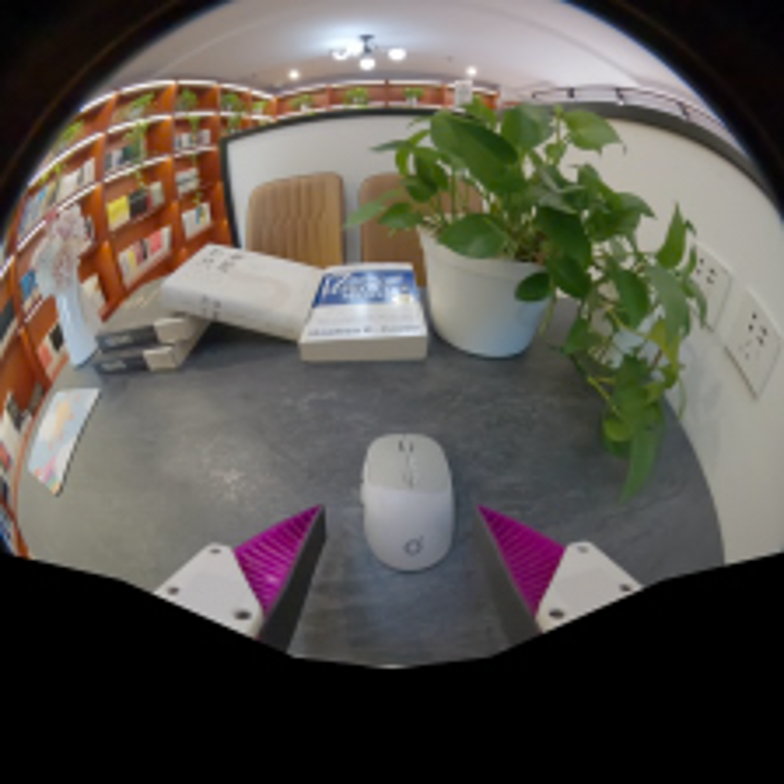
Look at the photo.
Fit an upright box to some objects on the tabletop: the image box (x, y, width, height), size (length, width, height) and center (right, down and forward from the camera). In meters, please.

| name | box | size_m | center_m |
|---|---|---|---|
| white computer mouse | [360, 434, 95, 136] | [0.097, 0.061, 0.038] | [0.012, 0.076, 0.206] |

